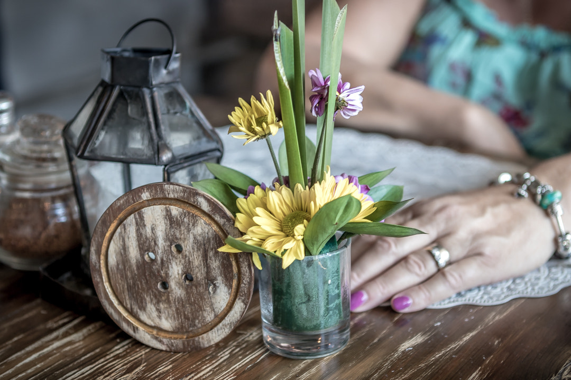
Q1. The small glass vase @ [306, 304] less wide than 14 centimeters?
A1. yes

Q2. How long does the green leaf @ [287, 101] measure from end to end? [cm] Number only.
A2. 10.8

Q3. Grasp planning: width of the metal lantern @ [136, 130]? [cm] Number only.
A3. 10.4

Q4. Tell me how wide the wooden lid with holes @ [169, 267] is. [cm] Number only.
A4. 11.8

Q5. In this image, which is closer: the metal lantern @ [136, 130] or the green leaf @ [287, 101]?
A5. green leaf

